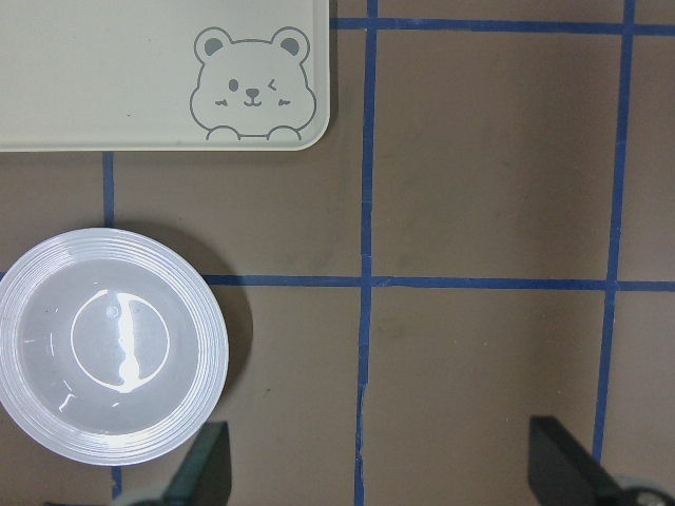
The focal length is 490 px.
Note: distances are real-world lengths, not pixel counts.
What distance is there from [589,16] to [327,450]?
484 mm

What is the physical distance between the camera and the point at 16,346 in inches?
17.81

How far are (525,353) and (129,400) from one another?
1.288 ft

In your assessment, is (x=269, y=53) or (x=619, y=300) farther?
(x=619, y=300)

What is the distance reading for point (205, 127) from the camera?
17.93 inches

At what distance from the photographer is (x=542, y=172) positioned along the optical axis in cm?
46.4

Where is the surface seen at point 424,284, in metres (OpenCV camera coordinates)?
(0.082, 0.030, 0.476)

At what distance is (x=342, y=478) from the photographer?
1.639ft

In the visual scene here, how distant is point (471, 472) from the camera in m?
0.499

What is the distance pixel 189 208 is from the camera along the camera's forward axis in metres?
0.466

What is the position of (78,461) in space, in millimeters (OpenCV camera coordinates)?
(-247, 197, 463)

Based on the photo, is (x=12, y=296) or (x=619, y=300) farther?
(x=619, y=300)

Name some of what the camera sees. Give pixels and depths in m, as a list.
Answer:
- tray [107,73]: 0.449 m
- plate [21,359]: 0.455 m

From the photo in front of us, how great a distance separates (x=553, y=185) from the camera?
466mm

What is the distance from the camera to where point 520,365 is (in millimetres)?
486

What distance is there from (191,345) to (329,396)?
0.472 feet

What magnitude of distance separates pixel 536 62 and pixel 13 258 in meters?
0.530
